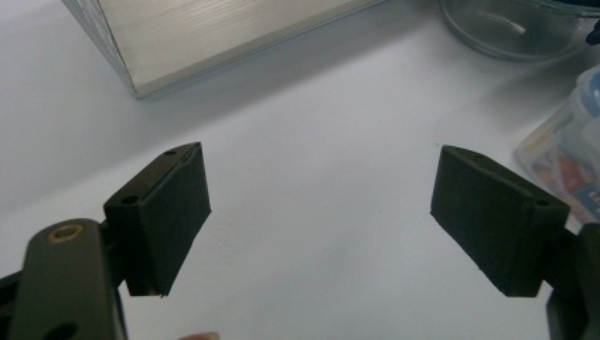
Estimate, in the real 3D scene, the distance from pixel (x=191, y=322) to pixel (x=96, y=99). [inches] Answer in JSON. Answer: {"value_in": 6.9}
Locate a bowl and estimate the distance from the camera (inches). Answer in JSON. Answer: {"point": [511, 29], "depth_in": 9.6}
Could you estimate how far pixel (x=78, y=29) is from the camera? [inches] Answer in JSON. Answer: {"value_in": 10.2}
